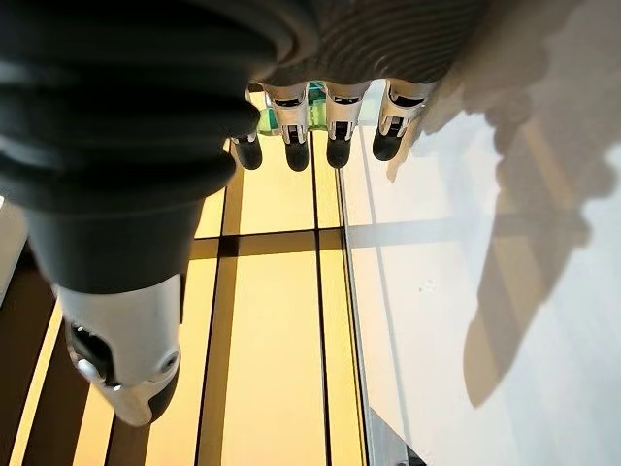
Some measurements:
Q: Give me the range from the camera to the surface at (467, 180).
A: ~11.9cm
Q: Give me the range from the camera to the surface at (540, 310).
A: ~8.7cm
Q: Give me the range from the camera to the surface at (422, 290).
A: ~17.0cm
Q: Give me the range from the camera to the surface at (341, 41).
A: ~8.1cm
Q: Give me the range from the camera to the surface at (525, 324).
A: ~9.4cm
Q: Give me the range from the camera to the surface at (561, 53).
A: ~7.3cm
